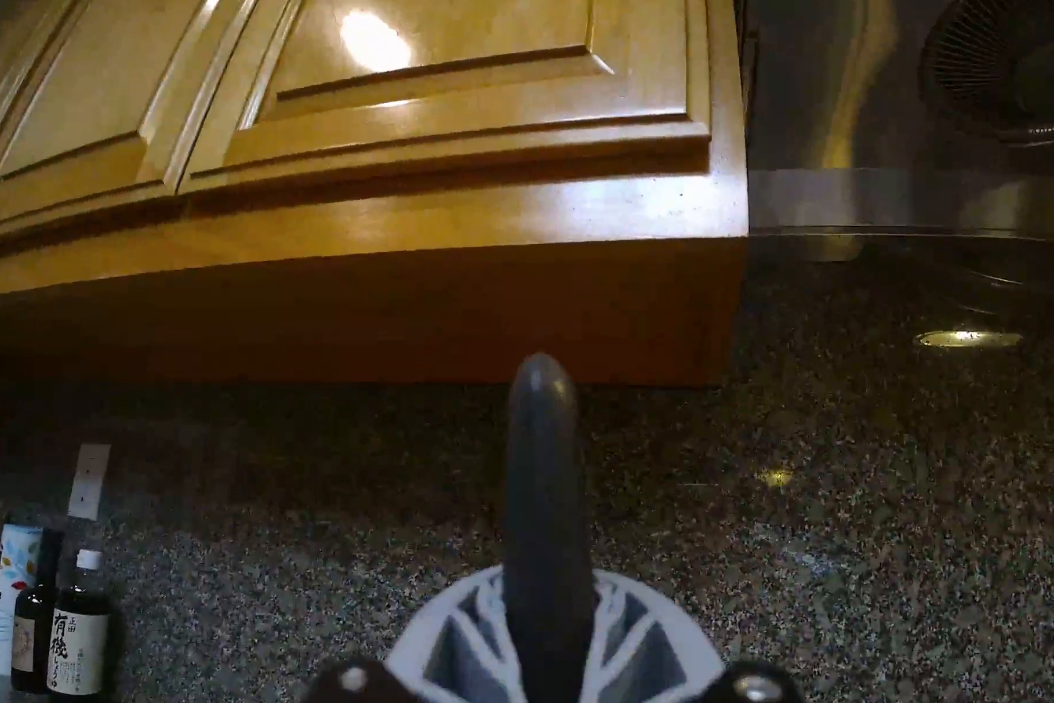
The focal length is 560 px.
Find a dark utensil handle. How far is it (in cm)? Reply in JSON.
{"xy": [544, 485], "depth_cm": 10.6}
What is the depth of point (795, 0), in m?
0.377
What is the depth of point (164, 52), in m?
0.487
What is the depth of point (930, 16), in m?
0.362
